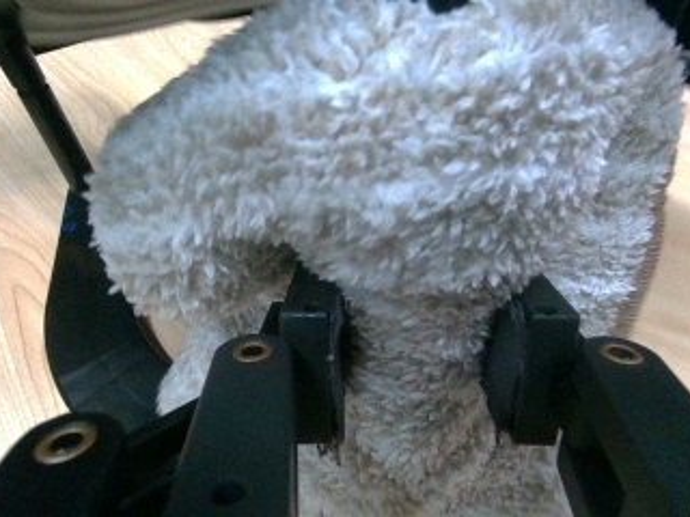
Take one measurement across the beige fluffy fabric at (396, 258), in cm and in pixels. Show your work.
Real size ≈ 12.4 cm
Opposite edges: (104, 258), (650, 258)
Apparent size = 650 − 104 = 546 px
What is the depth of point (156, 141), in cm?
8.6
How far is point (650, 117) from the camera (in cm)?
9.9
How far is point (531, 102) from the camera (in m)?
0.076
